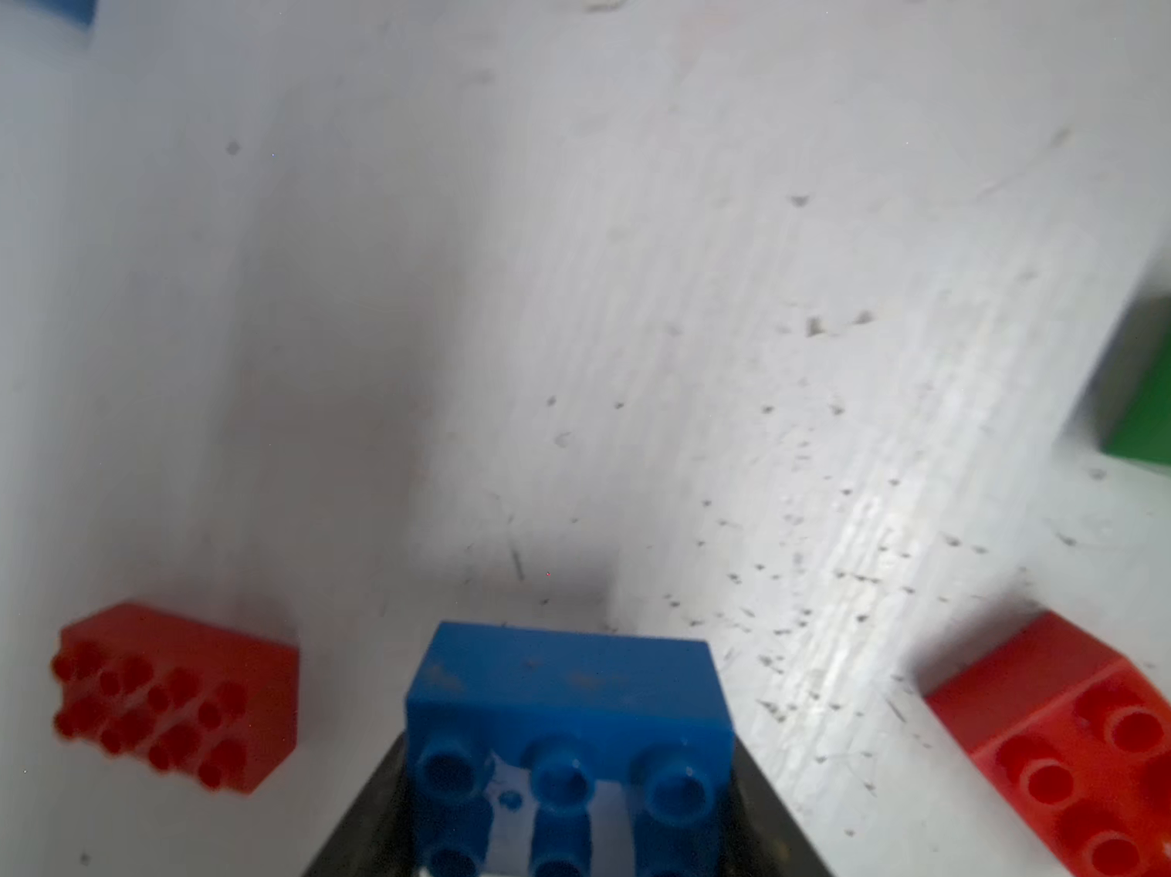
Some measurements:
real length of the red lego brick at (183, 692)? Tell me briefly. Around 0.069 m long.
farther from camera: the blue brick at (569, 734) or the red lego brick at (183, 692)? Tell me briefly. Probably the red lego brick.
